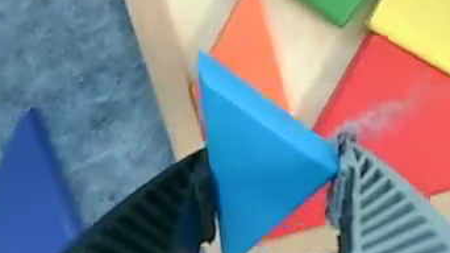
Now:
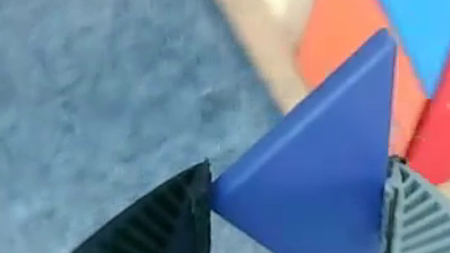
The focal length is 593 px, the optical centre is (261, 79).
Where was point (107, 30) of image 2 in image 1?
[21, 21]
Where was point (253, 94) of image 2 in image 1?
[146, 111]
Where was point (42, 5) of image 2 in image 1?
out of view
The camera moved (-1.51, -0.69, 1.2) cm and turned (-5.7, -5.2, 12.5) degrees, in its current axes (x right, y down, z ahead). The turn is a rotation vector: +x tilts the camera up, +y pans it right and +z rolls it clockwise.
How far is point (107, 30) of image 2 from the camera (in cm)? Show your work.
In image 1: (21, 21)
Lens distortion: small
Without the rotation = (21, 21) rotated by (5.7, 5.2, -12.5) degrees = (66, 11)
Parallax in x = 66 − 107 = -41 px
Pixels from centre = 66 − 261 = -195 px
Depth = (focal length × move right − pixels from centre × move ahead) / parallax = (593 × (-1.51) − (-195) × 1.2) / (-41) = (-895.43 − (-234)) / (-41) = -661.43 / (-41) = 16.1 cm
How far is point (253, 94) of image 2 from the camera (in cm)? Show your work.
In image 1: (146, 111)
Lens distortion: small
Without the rotation = (146, 111) rotated by (5.7, 5.2, -12.5) degrees = (204, 70)
Parallax in x = 204 − 253 = -49 px
Pixels from centre = 204 − 261 = -57 px
Depth = (focal length × move right − pixels from centre × move ahead) / parallax = (593 × (-1.51) − (-57) × 1.2) / (-49) = (-895.43 − (-68.4)) / (-49) = -827.03 / (-49) = 16.9 cm
